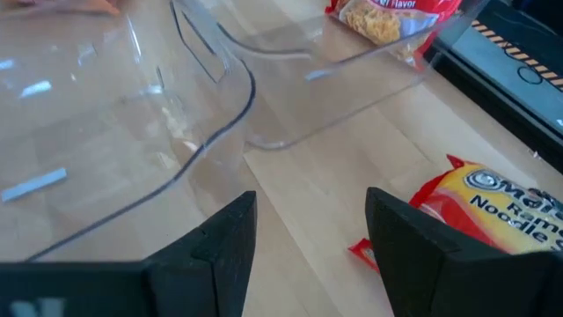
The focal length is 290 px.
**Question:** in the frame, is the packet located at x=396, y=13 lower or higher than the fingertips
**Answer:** The packet located at x=396, y=13 is higher in the frame.

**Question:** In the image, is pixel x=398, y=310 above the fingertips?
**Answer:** No.

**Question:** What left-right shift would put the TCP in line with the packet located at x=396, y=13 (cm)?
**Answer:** Close to 10.7 centimeters to the right.

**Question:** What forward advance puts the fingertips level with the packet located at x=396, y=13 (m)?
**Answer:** Looks like 0.229 meters.

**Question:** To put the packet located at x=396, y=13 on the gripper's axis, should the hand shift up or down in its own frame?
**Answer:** The gripper should go up.

